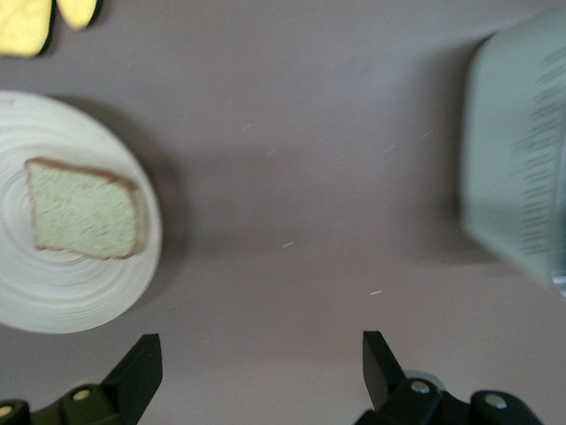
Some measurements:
1. Please tell me the depth of the spot at pixel (438,184) as seen from the camera. Tell me briefly.
About 43.1 centimeters.
2. At what distance from the camera does the plate near (52,297) appear? Tell me briefly.
The camera is 46.5 centimeters from the plate near (52,297).
3. If you measured from the camera, would the spot at pixel (348,315) or the spot at pixel (98,49) be closer? Tell me briefly.
The spot at pixel (98,49) is nearer the lens.
4. How far into the scene is the toast near (85,220), counting from the camera? Tell me briefly.
Roughly 41.3 centimeters from the viewpoint.
